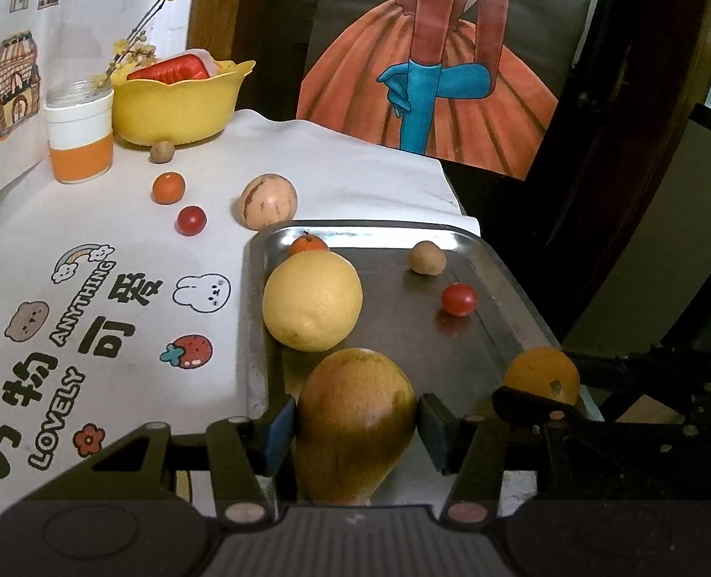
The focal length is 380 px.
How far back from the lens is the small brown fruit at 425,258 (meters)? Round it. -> 0.29
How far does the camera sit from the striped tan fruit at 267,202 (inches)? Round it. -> 12
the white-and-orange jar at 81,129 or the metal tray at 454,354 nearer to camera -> metal tray
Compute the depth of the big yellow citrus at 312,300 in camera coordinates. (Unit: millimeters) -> 194
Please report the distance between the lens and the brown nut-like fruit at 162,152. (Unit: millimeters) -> 375
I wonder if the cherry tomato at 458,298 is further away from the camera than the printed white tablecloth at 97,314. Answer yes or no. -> Yes
